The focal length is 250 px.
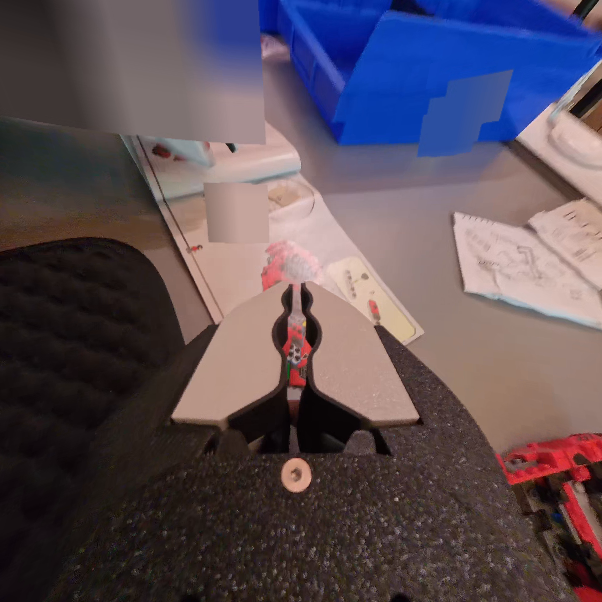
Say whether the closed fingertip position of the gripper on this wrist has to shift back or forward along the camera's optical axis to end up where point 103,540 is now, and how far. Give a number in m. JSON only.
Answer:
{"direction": "back", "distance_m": 0.102}

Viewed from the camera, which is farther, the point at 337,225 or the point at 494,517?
the point at 337,225

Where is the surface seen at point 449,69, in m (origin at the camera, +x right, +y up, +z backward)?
(0.132, 0.207, -0.225)

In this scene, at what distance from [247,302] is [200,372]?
0.038 metres

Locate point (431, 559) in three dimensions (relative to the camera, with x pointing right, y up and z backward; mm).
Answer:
(21, -41, -40)

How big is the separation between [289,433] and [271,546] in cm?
10.6

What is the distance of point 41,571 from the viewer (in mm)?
91

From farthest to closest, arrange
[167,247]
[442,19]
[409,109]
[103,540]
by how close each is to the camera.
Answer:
1. [442,19]
2. [409,109]
3. [167,247]
4. [103,540]

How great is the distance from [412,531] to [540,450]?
0.525ft

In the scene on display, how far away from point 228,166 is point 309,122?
136 mm

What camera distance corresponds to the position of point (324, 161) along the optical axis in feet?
0.844

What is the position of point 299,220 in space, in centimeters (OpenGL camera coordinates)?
(-0.1, 6.7, -21.2)

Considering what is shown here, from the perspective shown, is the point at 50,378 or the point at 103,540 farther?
the point at 50,378

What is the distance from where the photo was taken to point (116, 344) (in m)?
0.130

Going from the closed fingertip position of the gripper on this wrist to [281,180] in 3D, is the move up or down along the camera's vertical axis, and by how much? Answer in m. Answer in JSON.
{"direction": "up", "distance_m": 0.099}

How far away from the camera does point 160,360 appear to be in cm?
13.3

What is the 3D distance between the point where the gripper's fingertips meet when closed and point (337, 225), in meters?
0.099

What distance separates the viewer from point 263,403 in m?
0.068

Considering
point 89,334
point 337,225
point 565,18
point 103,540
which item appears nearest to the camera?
point 103,540

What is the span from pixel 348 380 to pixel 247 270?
0.129 metres

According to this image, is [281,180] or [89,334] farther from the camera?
[281,180]

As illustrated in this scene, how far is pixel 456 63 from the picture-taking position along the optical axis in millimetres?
221

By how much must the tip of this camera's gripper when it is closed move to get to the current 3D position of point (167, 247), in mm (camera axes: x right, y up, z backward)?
(-94, 29, -37)

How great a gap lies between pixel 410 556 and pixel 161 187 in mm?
229

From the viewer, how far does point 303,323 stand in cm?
17.2

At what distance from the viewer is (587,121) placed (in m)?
1.764

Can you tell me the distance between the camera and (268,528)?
0.043 m
